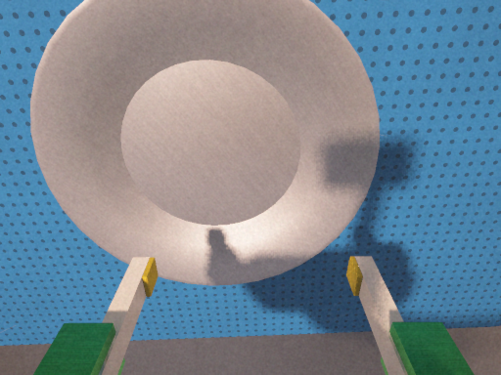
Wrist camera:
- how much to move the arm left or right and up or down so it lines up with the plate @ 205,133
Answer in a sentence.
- The offset is 30 mm left and 42 mm up.
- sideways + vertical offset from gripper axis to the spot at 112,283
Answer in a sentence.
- The move is 122 mm left and 97 mm down.
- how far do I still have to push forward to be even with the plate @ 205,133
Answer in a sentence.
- It's 77 mm.
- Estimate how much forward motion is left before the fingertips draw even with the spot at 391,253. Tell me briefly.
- 85 mm or so.
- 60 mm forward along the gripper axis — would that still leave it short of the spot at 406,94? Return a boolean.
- True
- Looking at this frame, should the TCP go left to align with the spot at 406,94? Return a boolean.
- False
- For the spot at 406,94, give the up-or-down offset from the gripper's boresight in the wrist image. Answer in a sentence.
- Offset is 66 mm up.
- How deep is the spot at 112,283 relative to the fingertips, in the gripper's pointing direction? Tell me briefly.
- 83 mm along the approach axis.
